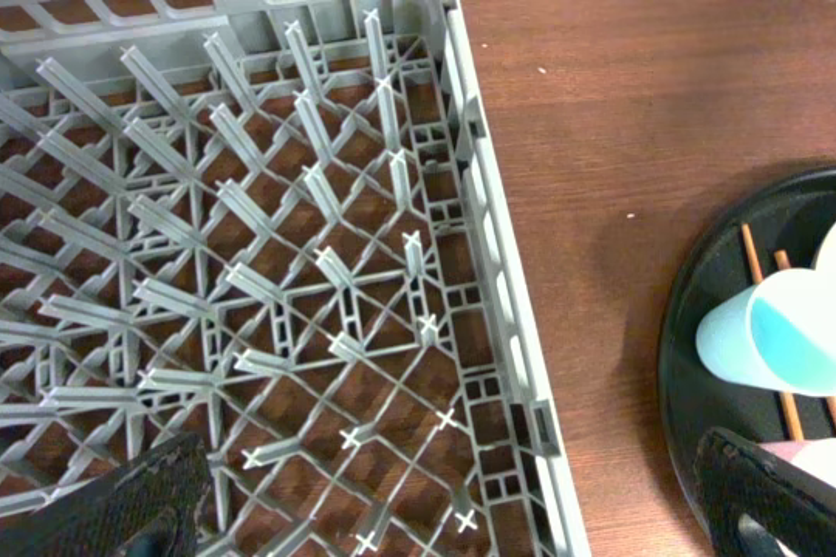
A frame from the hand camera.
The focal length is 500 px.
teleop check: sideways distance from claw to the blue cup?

Right: 22.5 centimeters.

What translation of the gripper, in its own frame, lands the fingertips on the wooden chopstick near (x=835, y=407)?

Right: 28.3 centimeters, then down: 17.6 centimeters, then forward: 22.1 centimeters.

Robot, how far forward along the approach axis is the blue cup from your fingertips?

21.7 centimeters.

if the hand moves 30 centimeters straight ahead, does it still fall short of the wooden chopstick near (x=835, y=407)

No.

